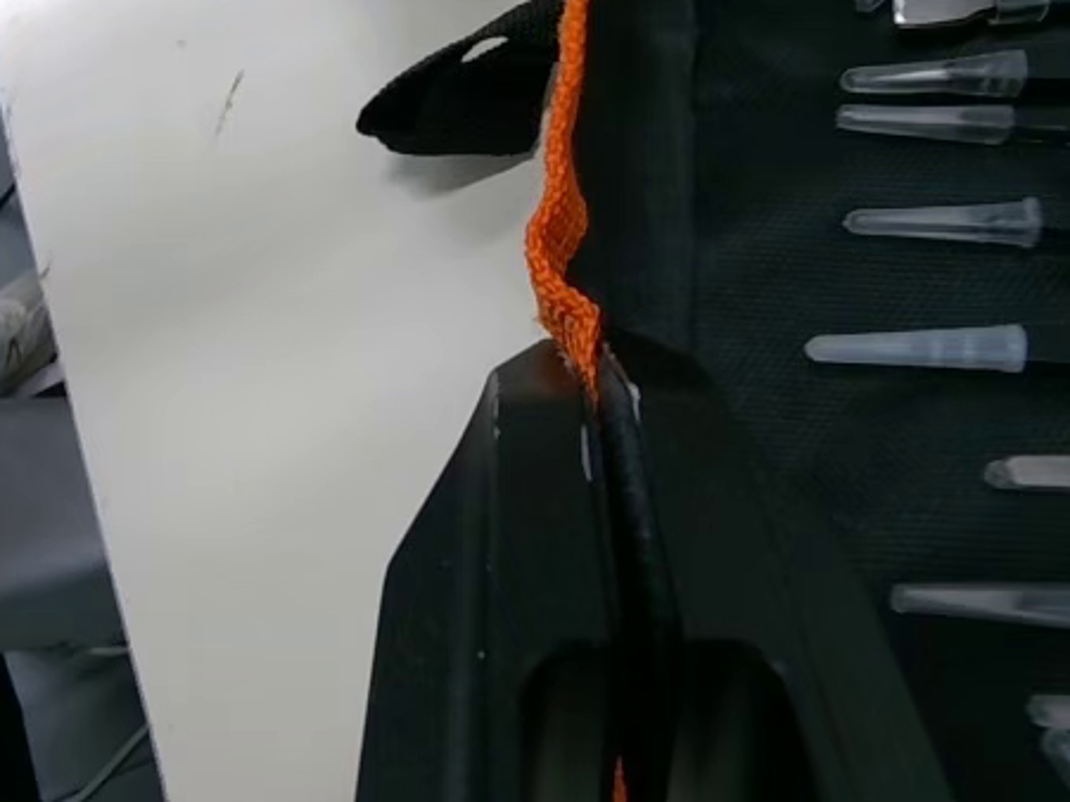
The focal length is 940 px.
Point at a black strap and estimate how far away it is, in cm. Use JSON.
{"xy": [451, 105], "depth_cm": 16.0}
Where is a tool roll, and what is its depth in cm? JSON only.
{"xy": [689, 233], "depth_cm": 14.1}
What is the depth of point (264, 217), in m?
0.169
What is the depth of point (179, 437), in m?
0.154
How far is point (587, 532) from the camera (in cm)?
6.3
